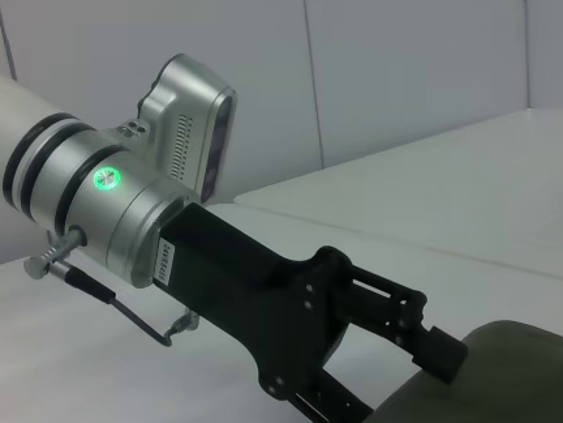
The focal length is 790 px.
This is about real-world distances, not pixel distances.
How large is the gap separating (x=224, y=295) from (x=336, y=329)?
56mm

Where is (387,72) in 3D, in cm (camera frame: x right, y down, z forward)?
(15.4, -20.2, 115.1)

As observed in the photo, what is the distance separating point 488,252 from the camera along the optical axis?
26.74 inches

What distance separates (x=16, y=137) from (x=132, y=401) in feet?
0.635

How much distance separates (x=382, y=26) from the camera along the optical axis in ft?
3.710

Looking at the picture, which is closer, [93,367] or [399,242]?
[93,367]

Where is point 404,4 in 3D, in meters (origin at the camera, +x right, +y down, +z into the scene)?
(0.177, -0.297, 1.144)

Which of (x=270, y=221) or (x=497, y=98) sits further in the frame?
(x=497, y=98)

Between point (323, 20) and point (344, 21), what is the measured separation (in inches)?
1.37

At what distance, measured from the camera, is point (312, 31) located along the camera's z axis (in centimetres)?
107.2

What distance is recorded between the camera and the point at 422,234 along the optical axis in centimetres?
75.3

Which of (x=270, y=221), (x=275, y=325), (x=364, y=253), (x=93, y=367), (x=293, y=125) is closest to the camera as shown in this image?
(x=275, y=325)

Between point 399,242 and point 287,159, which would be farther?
point 287,159

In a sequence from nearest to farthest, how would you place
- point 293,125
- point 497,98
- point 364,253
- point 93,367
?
point 93,367 < point 364,253 < point 293,125 < point 497,98

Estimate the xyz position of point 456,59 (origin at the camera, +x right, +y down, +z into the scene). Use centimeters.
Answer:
(26.6, -23.1, 120.9)

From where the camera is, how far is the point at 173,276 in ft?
1.284

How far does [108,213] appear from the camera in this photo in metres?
0.388

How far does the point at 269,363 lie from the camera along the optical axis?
0.374 metres

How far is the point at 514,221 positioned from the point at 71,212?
48.7 cm

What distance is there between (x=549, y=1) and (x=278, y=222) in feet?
2.070

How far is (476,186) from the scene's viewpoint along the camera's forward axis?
89.9cm

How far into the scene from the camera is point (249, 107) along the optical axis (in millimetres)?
1043

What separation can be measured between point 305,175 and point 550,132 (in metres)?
0.353
